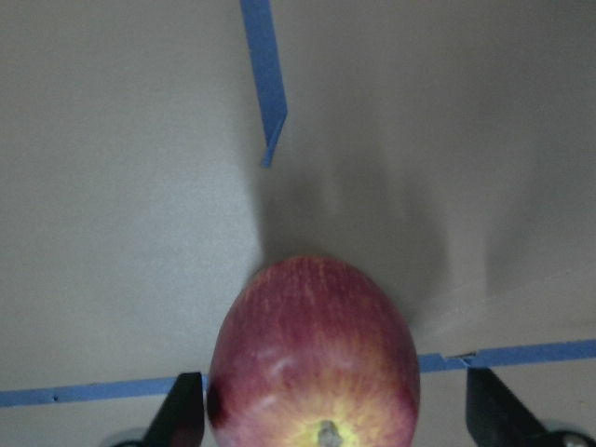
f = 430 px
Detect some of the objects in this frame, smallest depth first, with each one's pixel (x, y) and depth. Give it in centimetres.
- red apple: [312, 352]; 12.6 cm
- blue tape strip: [259, 25]; 14.7 cm
- blue tape strip: [532, 354]; 18.4 cm

